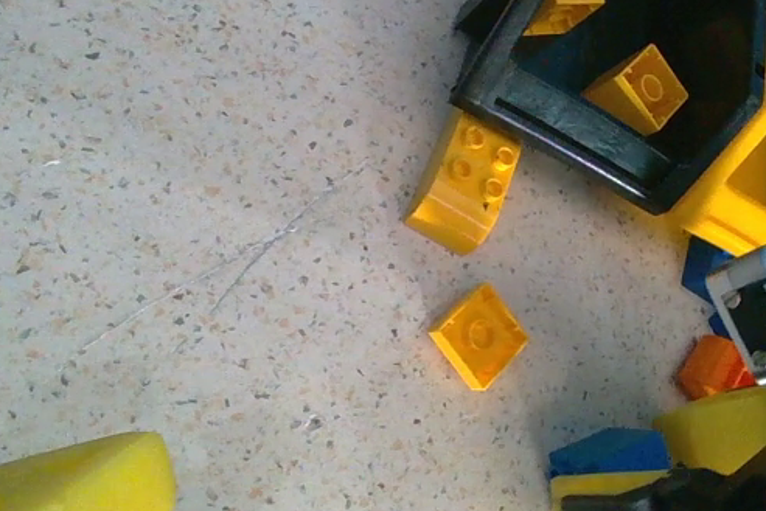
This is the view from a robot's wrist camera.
1. Sweeping a ruler's edge top-to-bottom across the picture, which object does it meet first, the small yellow lego at pixel (639,90) or the blue lego at pixel (611,451)?
The small yellow lego
2. A gripper heading camera-right to come level with the small yellow lego at pixel (639,90) halts here. Which error is this, overshot or stopped short?
Stopped short
3. Compared with the small yellow lego at pixel (639,90), does the blue lego at pixel (611,451) have more room between it and the photo's bottom edge?
No
4. If this photo were rotated a quarter turn clockwise, which part would the small yellow lego at pixel (639,90) end up in, bottom or top?
Bottom
